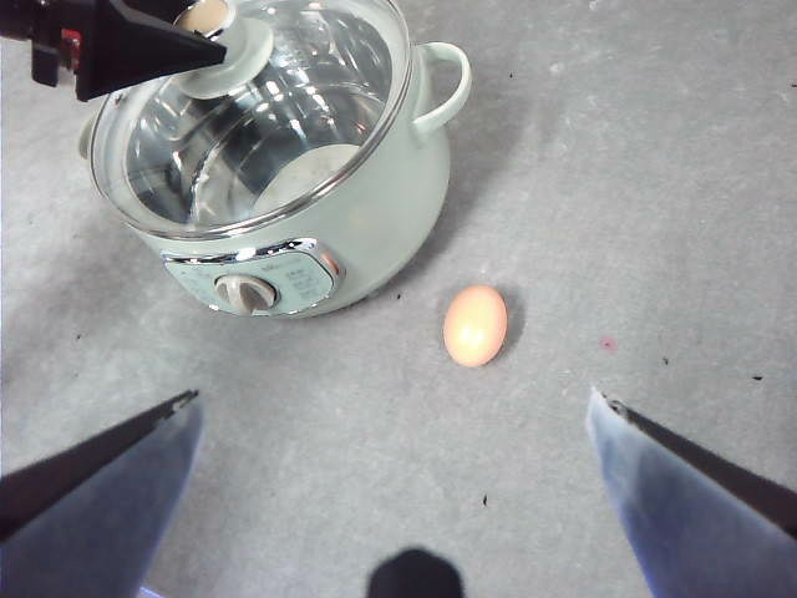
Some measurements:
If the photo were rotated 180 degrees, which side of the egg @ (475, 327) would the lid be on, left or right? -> Right.
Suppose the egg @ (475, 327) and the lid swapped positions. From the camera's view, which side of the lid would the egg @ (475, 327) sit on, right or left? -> Left.
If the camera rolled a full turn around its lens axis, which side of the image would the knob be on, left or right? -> Left.
